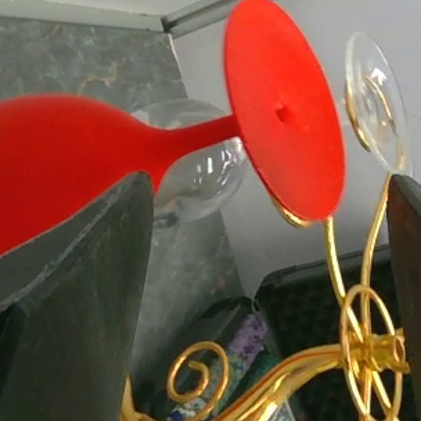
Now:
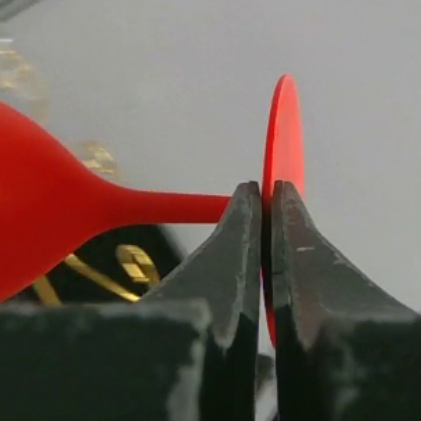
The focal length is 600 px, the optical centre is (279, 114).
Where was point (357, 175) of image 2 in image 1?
out of view
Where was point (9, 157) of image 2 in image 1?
moved
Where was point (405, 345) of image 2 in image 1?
on the gripper
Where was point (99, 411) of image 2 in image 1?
on the gripper
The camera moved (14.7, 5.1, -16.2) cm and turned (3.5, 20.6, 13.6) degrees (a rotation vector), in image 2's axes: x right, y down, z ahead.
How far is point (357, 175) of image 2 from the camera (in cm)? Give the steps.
Match in image 1: out of view, so can't triangulate
Estimated depth ≈ 88.3 cm
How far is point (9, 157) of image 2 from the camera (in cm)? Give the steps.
Match in image 1: it moved, so can't triangulate
Estimated depth ≈ 16.1 cm
